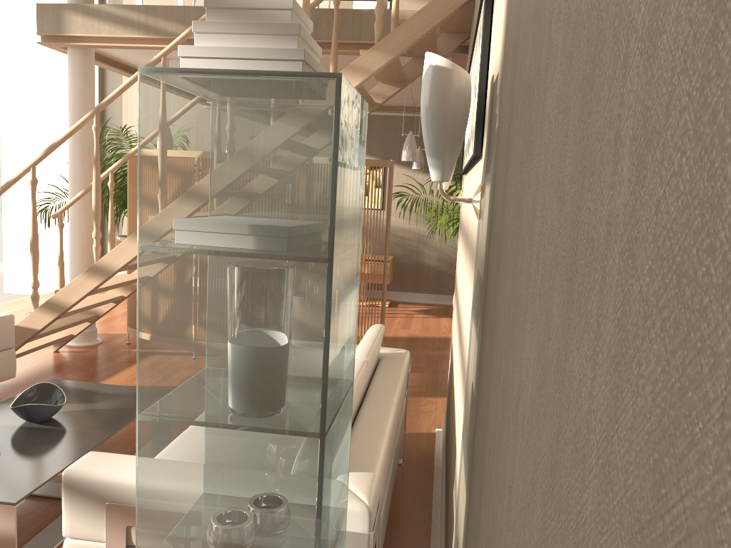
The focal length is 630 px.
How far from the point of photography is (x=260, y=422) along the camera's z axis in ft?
3.78

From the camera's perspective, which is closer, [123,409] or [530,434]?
[530,434]

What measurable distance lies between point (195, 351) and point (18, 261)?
271 inches

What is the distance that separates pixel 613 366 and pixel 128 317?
552 centimetres

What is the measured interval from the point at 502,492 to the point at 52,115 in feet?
26.5

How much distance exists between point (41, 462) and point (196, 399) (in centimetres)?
167

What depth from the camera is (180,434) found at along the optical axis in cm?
118

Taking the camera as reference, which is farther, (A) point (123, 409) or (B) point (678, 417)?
(A) point (123, 409)

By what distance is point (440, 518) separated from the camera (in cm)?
274

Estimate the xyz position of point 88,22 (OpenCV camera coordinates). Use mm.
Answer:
(-2105, -1915, 4816)

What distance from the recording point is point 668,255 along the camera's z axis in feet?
0.75

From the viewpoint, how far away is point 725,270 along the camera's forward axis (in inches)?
7.2

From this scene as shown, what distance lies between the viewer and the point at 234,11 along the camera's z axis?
1152 millimetres

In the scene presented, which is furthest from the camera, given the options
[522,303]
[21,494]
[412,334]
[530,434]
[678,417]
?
[412,334]

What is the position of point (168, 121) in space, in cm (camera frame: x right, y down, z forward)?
(-34, -27, 111)

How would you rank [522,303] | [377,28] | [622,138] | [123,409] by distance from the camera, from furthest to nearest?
[377,28], [123,409], [522,303], [622,138]

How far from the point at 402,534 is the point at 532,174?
2.33 meters

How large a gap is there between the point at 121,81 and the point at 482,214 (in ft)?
27.0

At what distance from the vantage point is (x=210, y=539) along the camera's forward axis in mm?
1195

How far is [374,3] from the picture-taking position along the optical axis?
6780 mm

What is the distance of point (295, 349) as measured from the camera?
1.13 m

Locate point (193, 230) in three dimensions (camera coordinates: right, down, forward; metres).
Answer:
(-0.31, -0.08, 1.12)

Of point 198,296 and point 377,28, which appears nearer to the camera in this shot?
point 198,296
